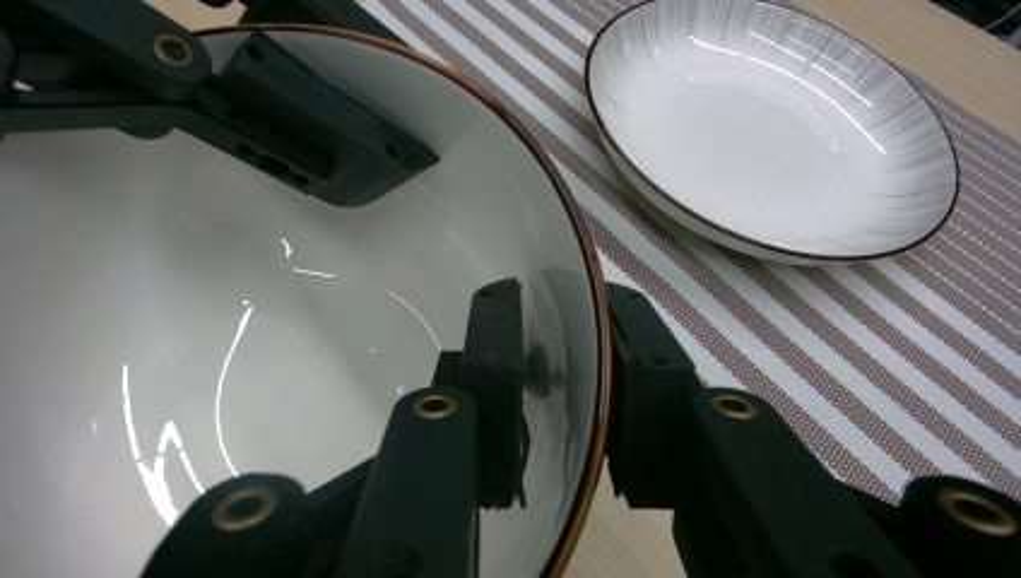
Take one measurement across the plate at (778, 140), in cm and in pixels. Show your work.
Physical size ≈ 17.8 cm
Opposite edges: (593, 44), (944, 220)
Size in the image = √((944 − 593)² + (220 − 44)²) = 393 px
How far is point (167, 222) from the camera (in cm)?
11.1
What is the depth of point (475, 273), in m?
0.111
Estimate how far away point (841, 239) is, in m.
0.239
